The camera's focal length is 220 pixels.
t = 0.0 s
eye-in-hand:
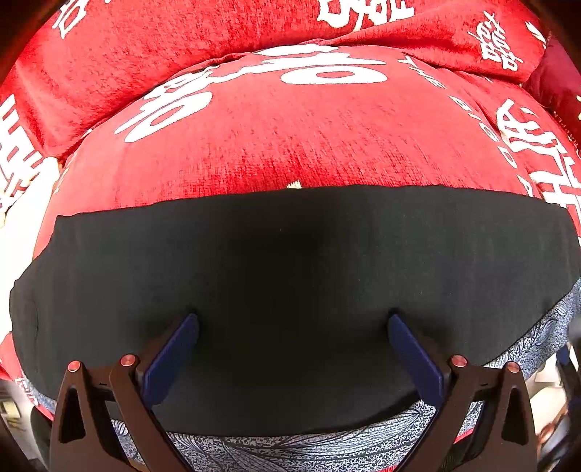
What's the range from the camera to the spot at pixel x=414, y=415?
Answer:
About 83 millimetres.
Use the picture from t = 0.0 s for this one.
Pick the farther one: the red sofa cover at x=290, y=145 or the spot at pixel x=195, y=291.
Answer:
The red sofa cover at x=290, y=145.
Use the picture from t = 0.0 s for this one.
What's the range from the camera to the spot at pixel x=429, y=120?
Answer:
About 157 millimetres.
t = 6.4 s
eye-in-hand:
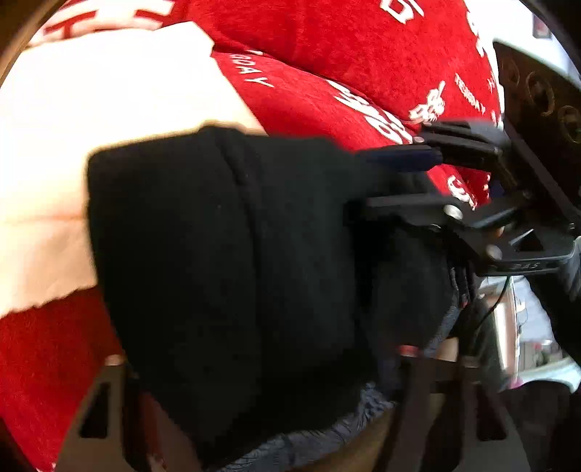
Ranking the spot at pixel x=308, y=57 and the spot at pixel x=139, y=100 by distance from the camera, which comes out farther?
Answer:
The spot at pixel x=308, y=57.
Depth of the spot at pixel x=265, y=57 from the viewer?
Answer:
About 288 millimetres.
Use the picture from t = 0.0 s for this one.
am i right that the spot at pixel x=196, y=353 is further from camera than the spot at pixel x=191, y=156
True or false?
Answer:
False.
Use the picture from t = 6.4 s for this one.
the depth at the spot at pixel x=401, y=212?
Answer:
About 108 millimetres.
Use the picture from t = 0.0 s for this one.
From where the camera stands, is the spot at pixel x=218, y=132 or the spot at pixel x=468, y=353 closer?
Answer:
The spot at pixel x=468, y=353.
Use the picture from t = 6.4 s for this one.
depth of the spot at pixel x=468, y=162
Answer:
About 116 millimetres.
